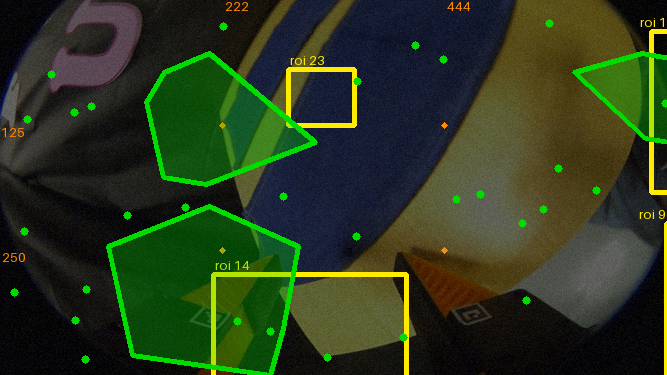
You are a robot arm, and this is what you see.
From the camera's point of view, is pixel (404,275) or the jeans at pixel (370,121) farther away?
jeans at pixel (370,121)
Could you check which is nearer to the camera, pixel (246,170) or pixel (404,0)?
pixel (404,0)
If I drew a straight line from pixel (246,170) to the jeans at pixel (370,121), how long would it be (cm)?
29.1
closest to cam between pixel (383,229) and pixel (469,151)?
pixel (469,151)
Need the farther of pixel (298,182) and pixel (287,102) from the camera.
pixel (287,102)
